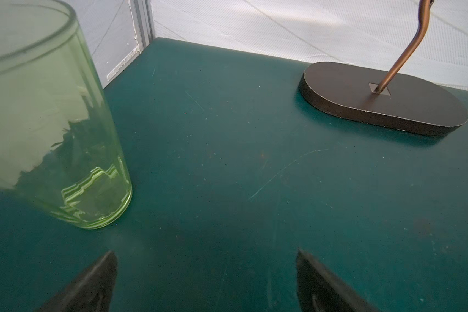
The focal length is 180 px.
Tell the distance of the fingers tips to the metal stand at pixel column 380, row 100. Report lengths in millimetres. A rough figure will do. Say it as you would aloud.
three hundred twenty-four millimetres
